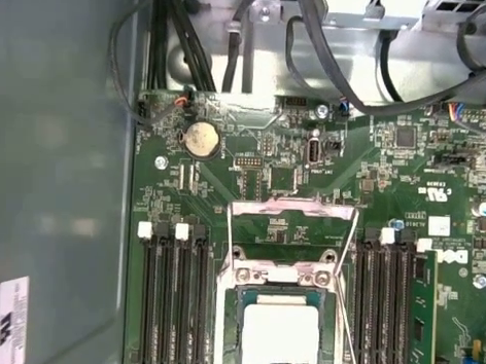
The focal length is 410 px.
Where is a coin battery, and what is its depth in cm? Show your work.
Location: (200, 138)
Edges: (188, 153), (216, 125)
Size in pixels = sqrt((216 - 188)**2 + (153 - 125)**2) = 40 px
Real size ~ 2.3 cm
Distance = focal length * real size / size in pixels = 410 * 2.3 / 40 = 23.6 cm
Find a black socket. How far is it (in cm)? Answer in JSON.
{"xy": [238, 318], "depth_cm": 23.6}
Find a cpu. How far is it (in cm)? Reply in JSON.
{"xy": [274, 337], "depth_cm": 23.2}
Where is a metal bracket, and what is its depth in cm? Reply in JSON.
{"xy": [290, 205], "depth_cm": 24.3}
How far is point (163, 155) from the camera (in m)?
0.243
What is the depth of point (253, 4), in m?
0.256
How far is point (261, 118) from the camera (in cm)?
24.6
